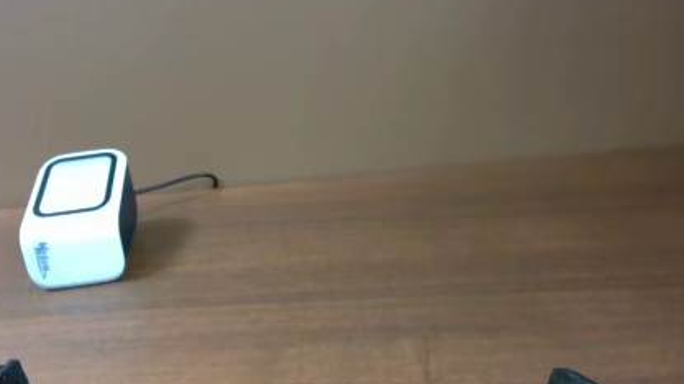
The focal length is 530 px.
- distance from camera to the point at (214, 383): 35.0cm
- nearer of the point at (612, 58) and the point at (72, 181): the point at (72, 181)
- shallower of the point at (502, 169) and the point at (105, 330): the point at (105, 330)
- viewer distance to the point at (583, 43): 60.0cm
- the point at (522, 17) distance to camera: 58.2cm
